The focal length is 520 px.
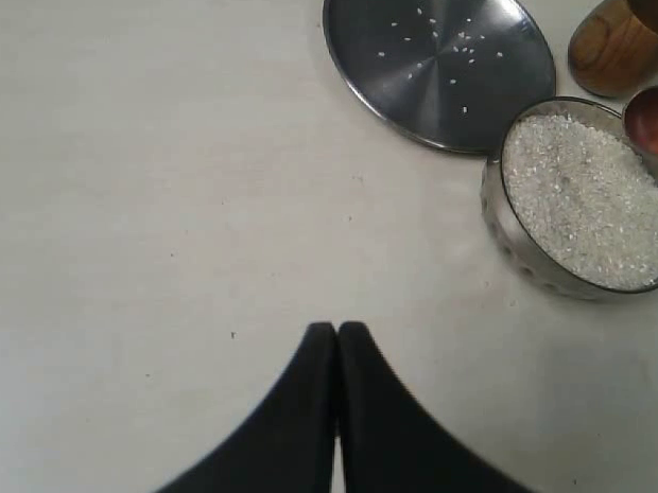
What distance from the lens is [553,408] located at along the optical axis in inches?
13.43

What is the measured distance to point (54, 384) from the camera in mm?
276

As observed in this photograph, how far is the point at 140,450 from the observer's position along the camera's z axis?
0.903 feet

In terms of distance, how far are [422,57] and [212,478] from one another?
0.41 m

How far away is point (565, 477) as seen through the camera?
12.86 inches

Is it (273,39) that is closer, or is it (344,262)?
(344,262)

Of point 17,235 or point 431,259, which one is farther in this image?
point 431,259

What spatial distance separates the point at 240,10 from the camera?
39.8cm

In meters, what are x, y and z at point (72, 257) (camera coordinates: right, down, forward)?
(-0.146, 0.006, 0.301)

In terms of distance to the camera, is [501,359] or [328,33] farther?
[328,33]

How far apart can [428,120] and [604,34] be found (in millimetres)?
157

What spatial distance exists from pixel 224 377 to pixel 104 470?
7.1 cm

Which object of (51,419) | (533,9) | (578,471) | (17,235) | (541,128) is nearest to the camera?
(51,419)

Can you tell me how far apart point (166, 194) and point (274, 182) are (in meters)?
0.07

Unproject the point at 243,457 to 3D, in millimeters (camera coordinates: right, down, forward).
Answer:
(-11, 27, 68)

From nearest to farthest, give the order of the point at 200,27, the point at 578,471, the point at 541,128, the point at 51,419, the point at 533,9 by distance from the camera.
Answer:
the point at 51,419, the point at 578,471, the point at 541,128, the point at 200,27, the point at 533,9

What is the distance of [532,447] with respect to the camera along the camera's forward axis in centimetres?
32.8

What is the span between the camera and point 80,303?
29.3 centimetres

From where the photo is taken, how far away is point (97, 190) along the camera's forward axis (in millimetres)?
319

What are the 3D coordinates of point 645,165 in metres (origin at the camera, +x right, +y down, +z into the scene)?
(0.222, -0.057, 0.367)

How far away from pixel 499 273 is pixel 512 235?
0.06 m

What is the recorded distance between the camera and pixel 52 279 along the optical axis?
0.29 m

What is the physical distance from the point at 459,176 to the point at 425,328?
0.402 feet
